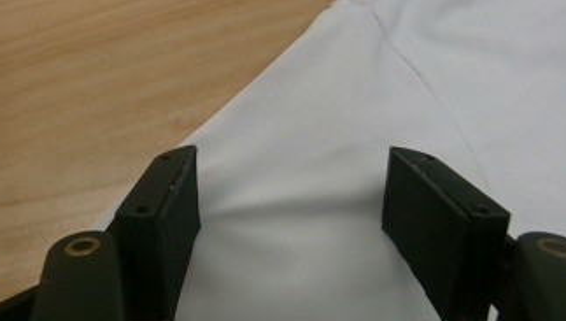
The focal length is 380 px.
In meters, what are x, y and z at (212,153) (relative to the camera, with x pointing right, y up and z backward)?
(-0.022, 0.002, -0.116)

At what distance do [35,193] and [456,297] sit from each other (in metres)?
0.112

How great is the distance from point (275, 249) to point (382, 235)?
3.1 centimetres

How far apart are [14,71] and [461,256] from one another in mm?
140

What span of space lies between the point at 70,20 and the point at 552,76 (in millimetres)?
168

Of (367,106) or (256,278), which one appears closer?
(256,278)

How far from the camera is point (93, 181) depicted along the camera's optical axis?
0.362ft

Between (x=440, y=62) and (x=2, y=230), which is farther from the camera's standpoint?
(x=440, y=62)

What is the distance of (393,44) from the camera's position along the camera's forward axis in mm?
133

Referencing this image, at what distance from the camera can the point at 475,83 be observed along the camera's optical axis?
130 millimetres

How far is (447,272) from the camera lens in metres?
0.072

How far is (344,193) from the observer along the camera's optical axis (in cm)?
11.4

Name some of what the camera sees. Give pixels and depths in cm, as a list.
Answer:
- white T-shirt [430, 92]: 12.7 cm

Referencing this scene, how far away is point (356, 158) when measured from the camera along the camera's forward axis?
0.118 metres

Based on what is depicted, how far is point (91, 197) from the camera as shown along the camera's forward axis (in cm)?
10.9

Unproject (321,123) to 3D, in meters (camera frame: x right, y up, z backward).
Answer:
(0.012, 0.012, -0.121)

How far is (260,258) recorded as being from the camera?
0.347ft
